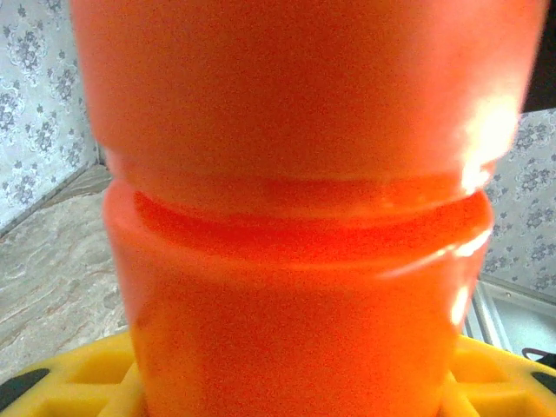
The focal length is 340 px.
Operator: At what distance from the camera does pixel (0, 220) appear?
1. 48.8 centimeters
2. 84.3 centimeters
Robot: 1. 48.8 centimeters
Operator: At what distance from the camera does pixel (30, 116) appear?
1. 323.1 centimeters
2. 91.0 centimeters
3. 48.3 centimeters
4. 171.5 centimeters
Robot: 3. 48.3 centimeters
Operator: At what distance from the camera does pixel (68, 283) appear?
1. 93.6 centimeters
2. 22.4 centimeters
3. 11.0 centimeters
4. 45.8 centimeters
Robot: 4. 45.8 centimeters
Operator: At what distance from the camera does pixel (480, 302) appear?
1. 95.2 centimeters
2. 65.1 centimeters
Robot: 2. 65.1 centimeters
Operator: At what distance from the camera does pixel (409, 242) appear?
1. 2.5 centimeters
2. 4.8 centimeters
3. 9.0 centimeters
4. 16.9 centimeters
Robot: 2. 4.8 centimeters
